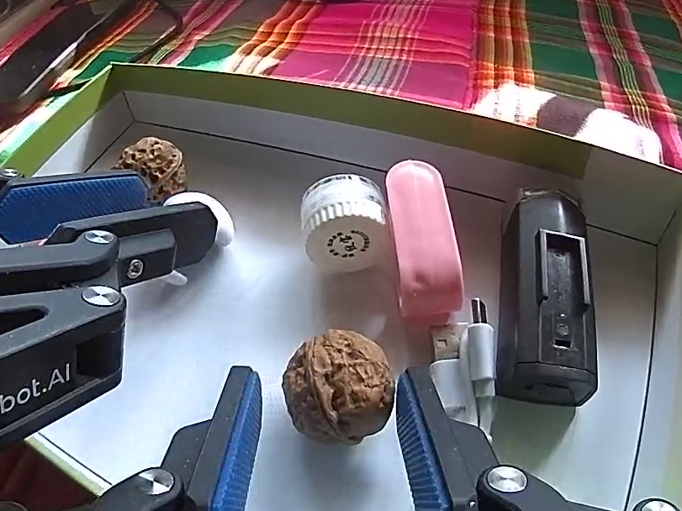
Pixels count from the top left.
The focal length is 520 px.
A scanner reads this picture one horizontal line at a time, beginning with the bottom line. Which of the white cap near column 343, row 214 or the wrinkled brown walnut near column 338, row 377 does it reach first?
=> the wrinkled brown walnut
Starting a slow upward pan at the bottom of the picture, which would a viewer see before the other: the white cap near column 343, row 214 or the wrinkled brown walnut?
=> the wrinkled brown walnut
